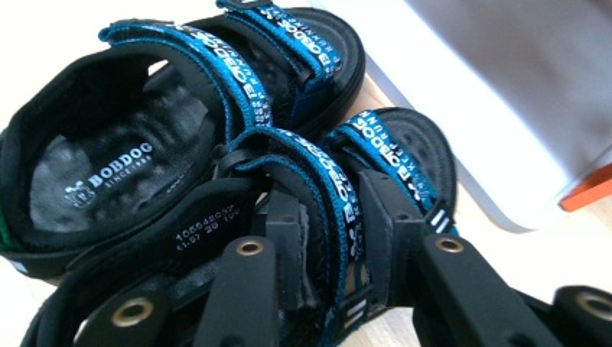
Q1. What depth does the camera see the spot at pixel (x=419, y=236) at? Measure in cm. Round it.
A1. The depth is 7 centimetres.

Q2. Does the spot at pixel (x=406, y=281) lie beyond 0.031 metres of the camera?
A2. yep

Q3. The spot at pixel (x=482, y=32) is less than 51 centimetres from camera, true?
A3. yep

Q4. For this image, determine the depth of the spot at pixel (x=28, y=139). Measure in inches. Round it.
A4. It's about 5 inches away.

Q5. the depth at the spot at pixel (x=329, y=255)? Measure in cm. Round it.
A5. Maybe 8 centimetres.

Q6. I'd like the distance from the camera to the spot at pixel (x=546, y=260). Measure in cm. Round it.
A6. Estimated at 18 centimetres.

